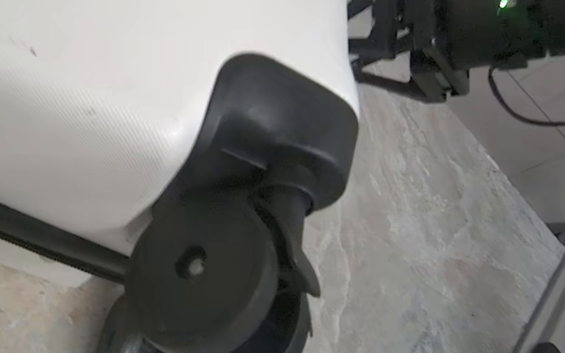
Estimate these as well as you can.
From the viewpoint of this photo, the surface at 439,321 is 51 centimetres away.
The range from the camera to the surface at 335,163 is 18 centimetres.
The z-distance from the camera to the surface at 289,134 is 17 centimetres.
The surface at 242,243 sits 16 centimetres from the camera.
